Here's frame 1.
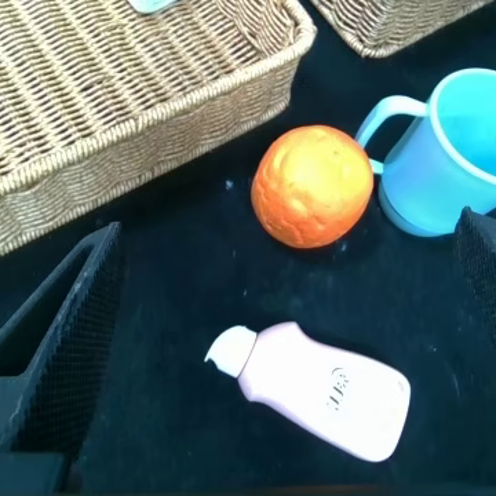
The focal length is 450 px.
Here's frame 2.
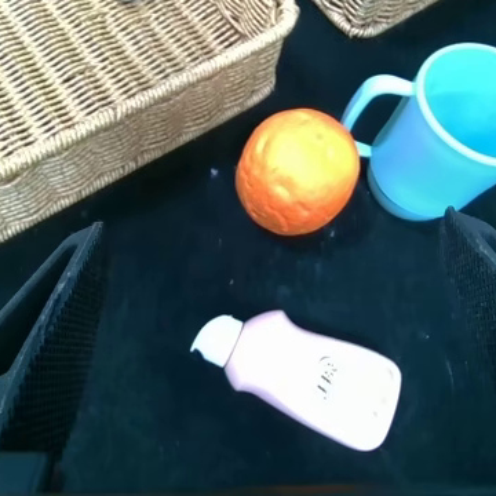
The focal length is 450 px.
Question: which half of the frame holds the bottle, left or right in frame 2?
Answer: Right.

